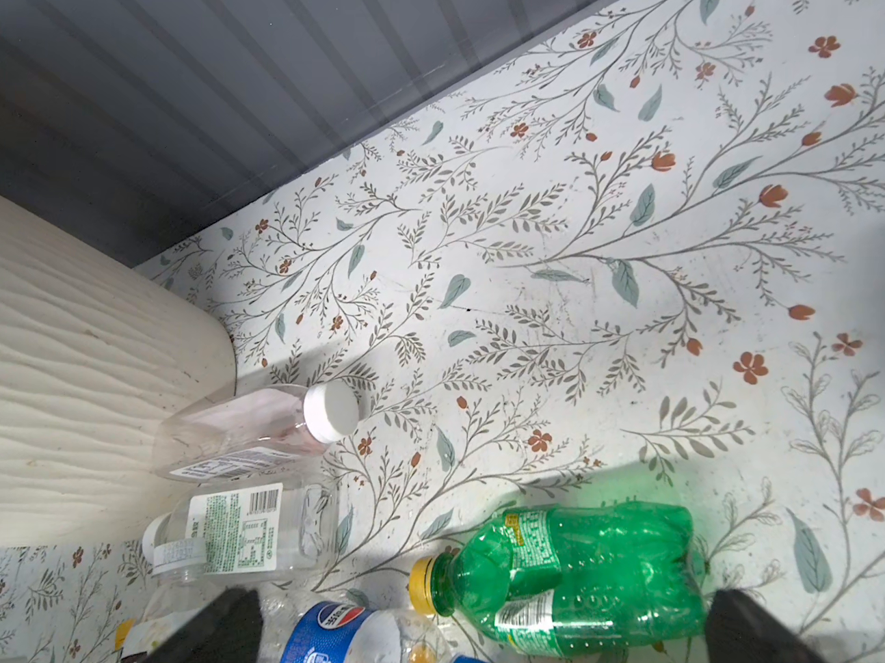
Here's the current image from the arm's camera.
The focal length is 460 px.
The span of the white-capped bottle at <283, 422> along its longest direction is 163 mm.
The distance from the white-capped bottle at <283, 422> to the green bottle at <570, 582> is 218 mm.
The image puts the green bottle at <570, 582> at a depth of 221 mm.
